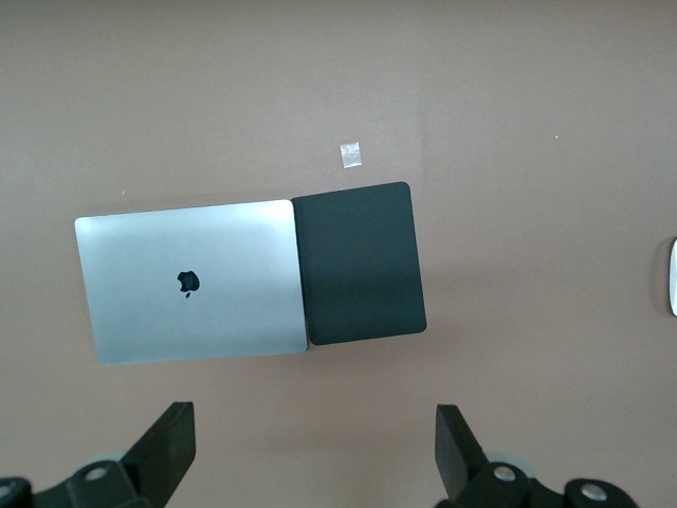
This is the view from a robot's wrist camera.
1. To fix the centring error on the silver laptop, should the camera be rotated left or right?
Left
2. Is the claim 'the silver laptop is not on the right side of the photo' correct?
Yes
